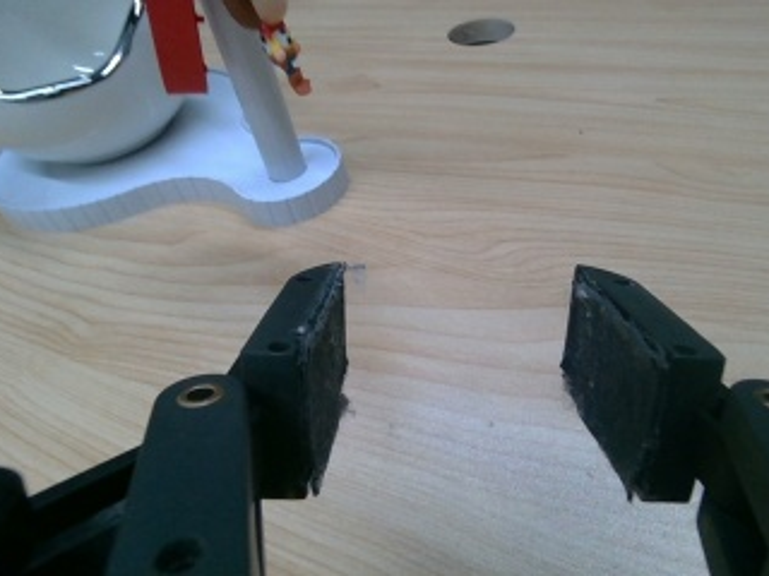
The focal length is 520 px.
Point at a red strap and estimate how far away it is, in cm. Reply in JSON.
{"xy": [191, 75], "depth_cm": 21.3}
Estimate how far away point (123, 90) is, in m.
0.265
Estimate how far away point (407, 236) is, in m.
0.240
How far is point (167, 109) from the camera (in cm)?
29.5
